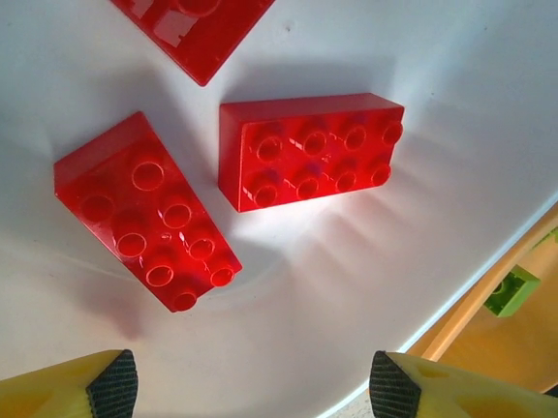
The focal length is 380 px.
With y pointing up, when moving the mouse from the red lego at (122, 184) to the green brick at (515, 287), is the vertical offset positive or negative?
Negative.
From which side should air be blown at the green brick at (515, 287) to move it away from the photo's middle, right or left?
Left.
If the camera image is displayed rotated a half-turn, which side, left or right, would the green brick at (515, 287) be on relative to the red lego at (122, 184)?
Left.
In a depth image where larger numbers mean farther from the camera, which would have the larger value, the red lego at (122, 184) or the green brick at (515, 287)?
The green brick.
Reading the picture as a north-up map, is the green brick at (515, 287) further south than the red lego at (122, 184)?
Yes.
